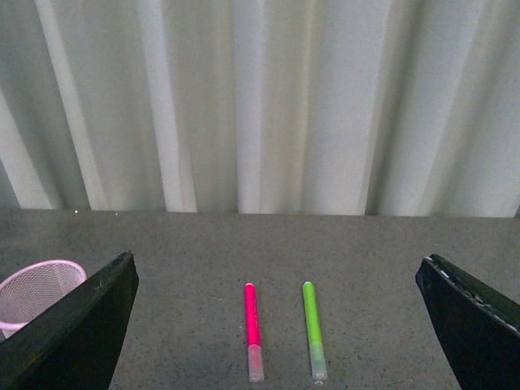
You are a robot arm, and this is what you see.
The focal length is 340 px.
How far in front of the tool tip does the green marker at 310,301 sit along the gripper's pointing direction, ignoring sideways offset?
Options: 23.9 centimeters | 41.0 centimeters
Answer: 23.9 centimeters
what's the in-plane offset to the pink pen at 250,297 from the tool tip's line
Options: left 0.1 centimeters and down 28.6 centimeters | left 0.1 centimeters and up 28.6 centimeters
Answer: left 0.1 centimeters and down 28.6 centimeters
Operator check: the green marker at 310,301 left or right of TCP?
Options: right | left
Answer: right
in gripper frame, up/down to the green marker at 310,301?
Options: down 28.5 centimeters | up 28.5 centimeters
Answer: down 28.5 centimeters
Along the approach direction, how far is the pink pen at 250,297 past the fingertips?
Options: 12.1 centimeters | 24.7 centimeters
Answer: 24.7 centimeters
